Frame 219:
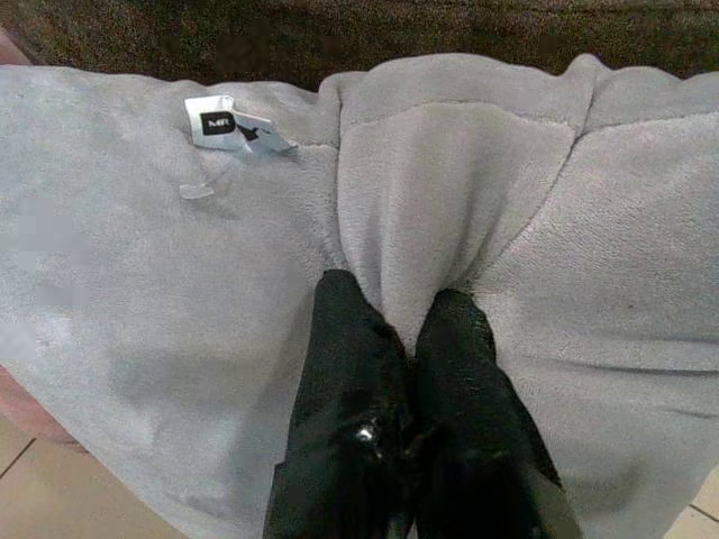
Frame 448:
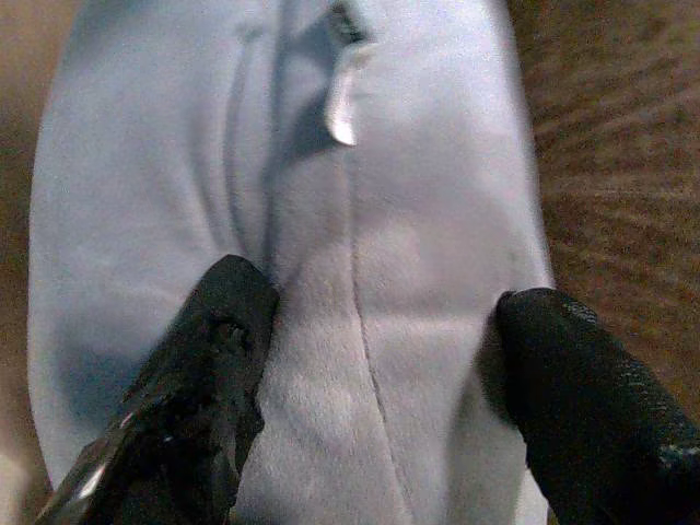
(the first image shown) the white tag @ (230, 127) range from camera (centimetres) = 10.0
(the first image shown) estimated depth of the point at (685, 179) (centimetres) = 8.3
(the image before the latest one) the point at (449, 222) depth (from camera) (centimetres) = 8.5
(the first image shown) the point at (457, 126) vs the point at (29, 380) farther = point at (29, 380)
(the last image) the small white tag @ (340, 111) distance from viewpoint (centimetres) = 9.2
